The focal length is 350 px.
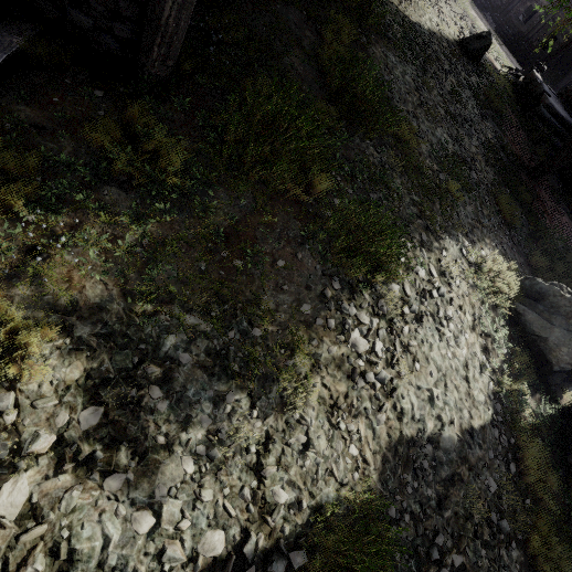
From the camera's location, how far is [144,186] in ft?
13.8

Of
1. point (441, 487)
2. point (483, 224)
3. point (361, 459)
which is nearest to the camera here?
point (361, 459)

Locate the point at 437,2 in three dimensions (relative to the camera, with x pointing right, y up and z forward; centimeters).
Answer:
(618, 1159, 1418)

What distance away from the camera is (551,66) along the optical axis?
31049 mm

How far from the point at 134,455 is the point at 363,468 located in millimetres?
2662

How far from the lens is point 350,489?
4.21m

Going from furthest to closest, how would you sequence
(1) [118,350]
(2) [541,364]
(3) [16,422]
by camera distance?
(2) [541,364] → (1) [118,350] → (3) [16,422]

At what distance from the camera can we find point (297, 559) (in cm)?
358

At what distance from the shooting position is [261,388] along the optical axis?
4.04 m

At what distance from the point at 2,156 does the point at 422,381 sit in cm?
585

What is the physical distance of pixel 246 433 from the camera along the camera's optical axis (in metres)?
3.81

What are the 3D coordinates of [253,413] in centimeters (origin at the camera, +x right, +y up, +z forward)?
(-36, -136, 385)

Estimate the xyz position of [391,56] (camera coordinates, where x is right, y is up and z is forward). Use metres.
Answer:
(2.77, 6.07, 9.18)

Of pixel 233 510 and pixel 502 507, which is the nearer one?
pixel 233 510

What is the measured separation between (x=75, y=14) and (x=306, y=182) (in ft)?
11.8

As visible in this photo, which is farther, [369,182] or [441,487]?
[369,182]

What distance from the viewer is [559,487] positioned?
6289 millimetres

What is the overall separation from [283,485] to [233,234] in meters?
2.88

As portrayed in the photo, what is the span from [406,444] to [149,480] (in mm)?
3300

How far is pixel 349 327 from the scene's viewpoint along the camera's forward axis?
4.82m

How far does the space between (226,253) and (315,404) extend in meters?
2.10

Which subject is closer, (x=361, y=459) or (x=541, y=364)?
(x=361, y=459)

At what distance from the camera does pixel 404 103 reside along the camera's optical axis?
8649mm
